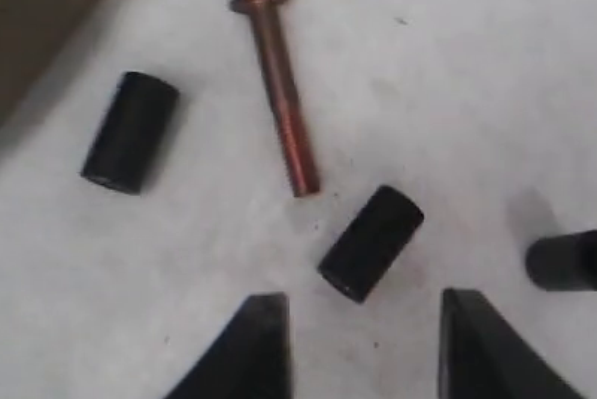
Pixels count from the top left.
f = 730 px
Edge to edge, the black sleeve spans 0.015m.
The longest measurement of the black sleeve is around 0.031m.
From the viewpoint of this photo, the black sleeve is 0.191m away.
